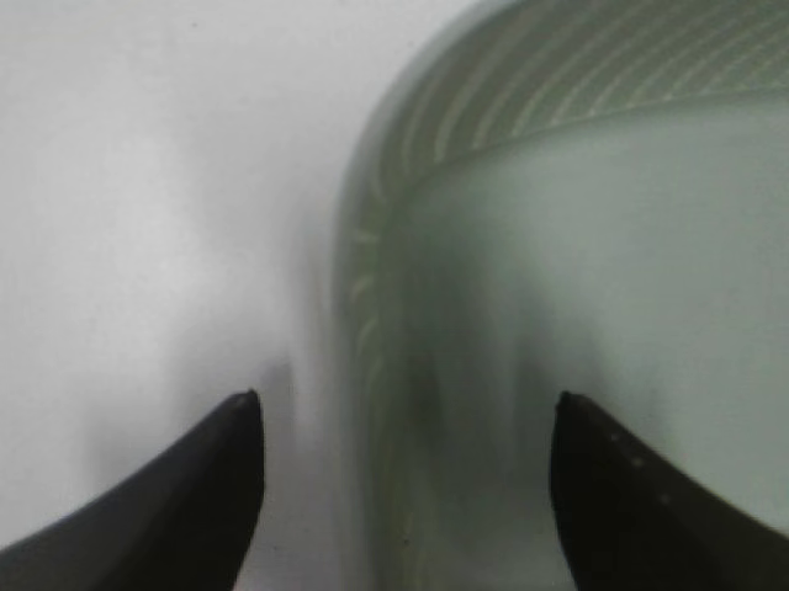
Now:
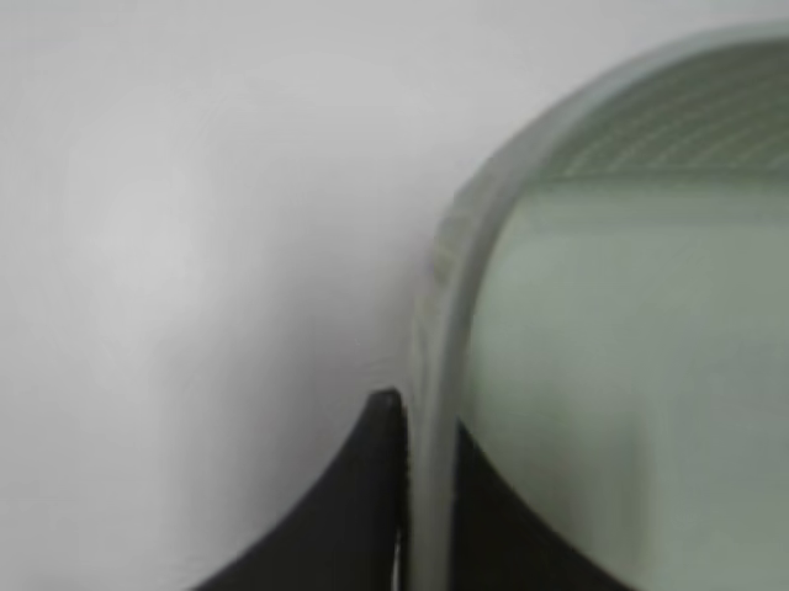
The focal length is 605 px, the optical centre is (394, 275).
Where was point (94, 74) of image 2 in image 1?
[58, 115]
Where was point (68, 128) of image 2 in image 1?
[32, 207]
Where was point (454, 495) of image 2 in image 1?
on the gripper
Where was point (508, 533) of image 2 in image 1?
on the gripper
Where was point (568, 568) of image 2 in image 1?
on the gripper
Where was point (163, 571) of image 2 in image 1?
out of view
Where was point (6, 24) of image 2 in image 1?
out of view
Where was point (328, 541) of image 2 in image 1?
on the gripper
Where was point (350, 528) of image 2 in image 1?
on the gripper
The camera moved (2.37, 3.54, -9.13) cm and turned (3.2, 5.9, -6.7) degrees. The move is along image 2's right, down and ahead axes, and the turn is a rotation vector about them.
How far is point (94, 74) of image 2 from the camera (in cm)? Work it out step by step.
In image 1: (58, 115)
Lens distortion: small
Without the rotation = (58, 115) rotated by (-3.2, -5.9, 6.7) degrees = (-2, 98)
Parallax in x = -2 − 94 = -96 px
Pixels from centre = -2 − 394 = -396 px
Depth = (focal length × move right − pixels from centre × move ahead) ÷ parallax = (605 × 2.37 − (-396) × (-9.13)) ÷ (-96) = (1433.85 − 3615.48) ÷ (-96) = -2181.63 ÷ (-96) = 22.7 cm
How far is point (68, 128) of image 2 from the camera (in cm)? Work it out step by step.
In image 1: (32, 207)
Lens distortion: small
Without the rotation = (32, 207) rotated by (-3.2, -5.9, 6.7) degrees = (-46, 189)
Parallax in x = -46 − 68 = -114 px
Pixels from centre = -46 − 394 = -440 px
Depth = (focal length × move right − pixels from centre × move ahead) ÷ parallax = (605 × 2.37 − (-440) × (-9.13)) ÷ (-114) = (1433.85 − 4017.2) ÷ (-114) = -2583.35 ÷ (-114) = 22.7 cm
